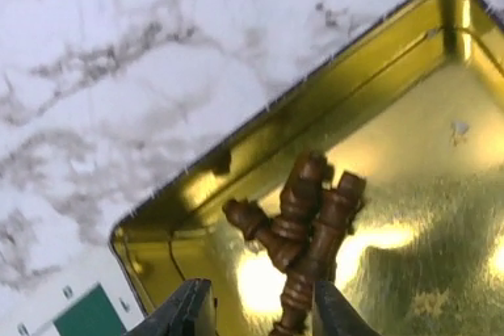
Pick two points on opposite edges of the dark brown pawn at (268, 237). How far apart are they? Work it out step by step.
Real size ≈ 4.1 cm
Opposite edges: (227, 200), (294, 260)
Size in the image = √((294 - 227)² + (260 - 200)²) = 90 px
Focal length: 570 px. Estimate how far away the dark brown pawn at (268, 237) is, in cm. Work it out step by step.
Distance = focal length × real size / size in the image = 570 × 4.1 / 90 = 26.0 cm
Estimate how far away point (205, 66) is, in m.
0.280
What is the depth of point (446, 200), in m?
0.239
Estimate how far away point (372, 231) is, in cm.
24.9
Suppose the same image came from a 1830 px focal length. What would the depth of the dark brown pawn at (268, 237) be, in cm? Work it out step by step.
Distance = focal length × real size / size in the image = 1830 × 4.1 / 90 = 83.4 cm
